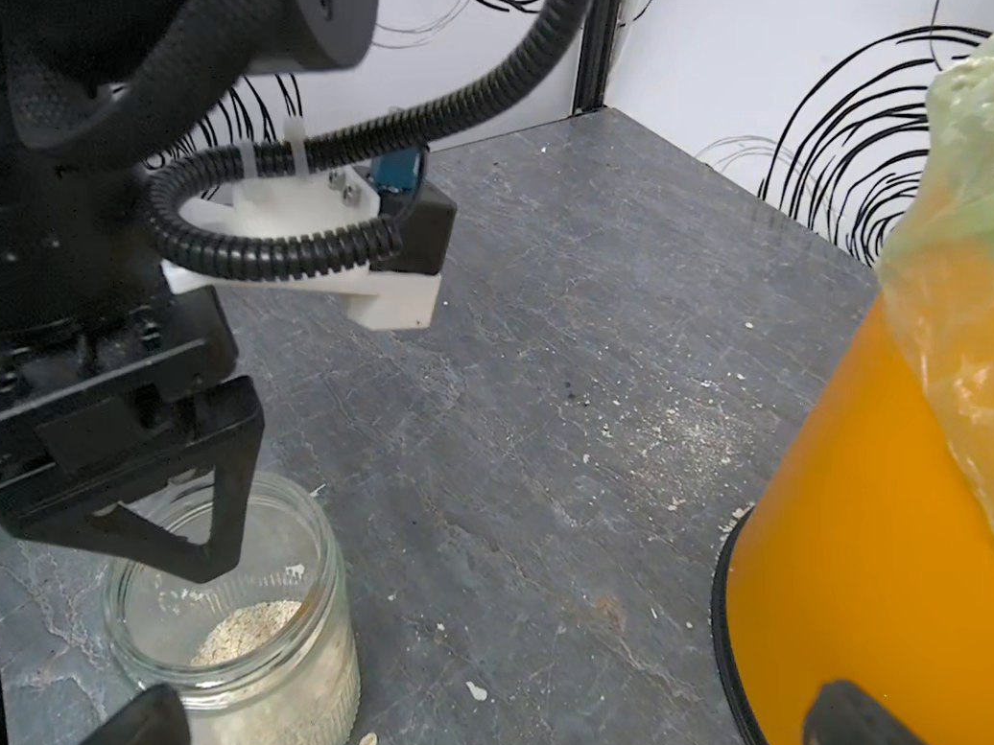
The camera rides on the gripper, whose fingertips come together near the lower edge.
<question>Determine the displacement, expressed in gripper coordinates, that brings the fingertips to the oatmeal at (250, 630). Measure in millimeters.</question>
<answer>Left: 90 mm; down: 95 mm; forward: 96 mm.</answer>
